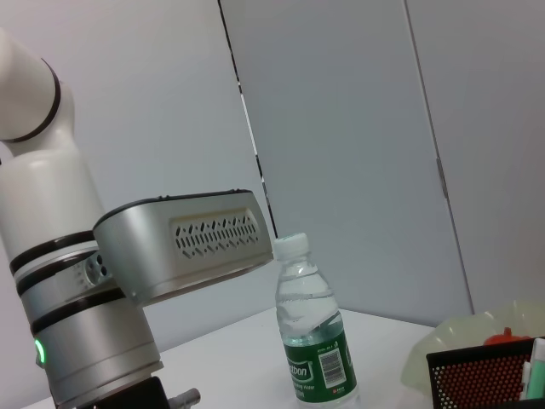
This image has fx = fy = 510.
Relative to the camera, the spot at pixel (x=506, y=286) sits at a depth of 56.1 cm.
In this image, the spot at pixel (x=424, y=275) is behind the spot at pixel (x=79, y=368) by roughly 36.9 cm.
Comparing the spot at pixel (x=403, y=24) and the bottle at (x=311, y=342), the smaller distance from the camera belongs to the bottle at (x=311, y=342).
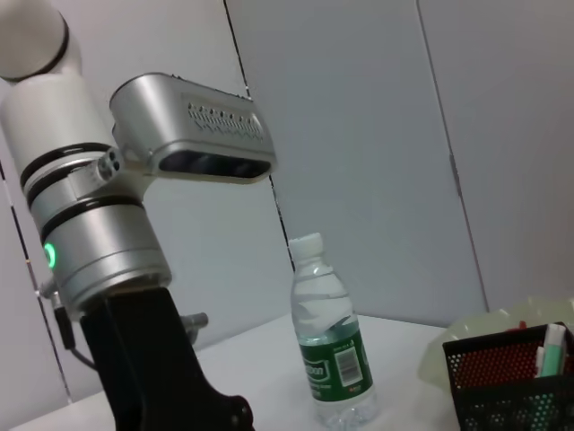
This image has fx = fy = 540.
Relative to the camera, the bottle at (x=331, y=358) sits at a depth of 48.7 cm.
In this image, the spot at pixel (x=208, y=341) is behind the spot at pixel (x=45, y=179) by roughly 58.9 cm.
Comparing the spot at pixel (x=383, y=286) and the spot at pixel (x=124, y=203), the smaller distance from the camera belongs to the spot at pixel (x=124, y=203).
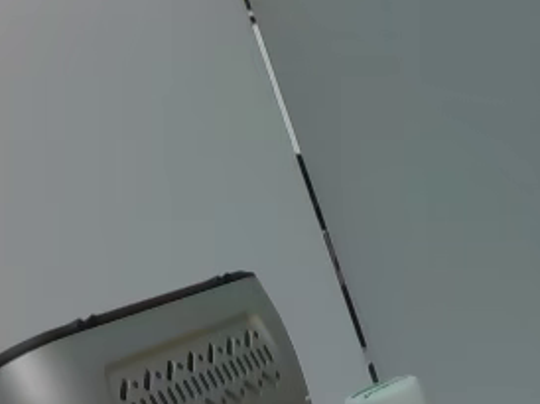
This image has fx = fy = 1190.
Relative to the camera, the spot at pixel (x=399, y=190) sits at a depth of 82.4 cm.
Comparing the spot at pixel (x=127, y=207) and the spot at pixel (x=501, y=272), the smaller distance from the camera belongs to the spot at pixel (x=501, y=272).
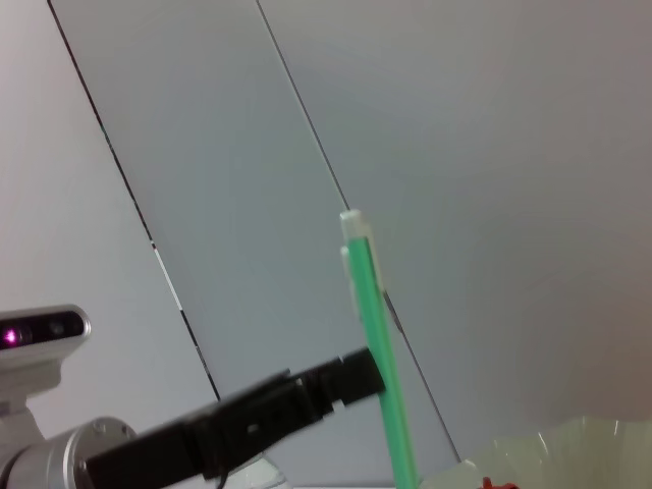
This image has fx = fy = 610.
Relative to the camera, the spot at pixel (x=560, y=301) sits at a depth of 49.2 cm.
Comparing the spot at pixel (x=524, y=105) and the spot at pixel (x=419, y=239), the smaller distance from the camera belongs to the spot at pixel (x=524, y=105).
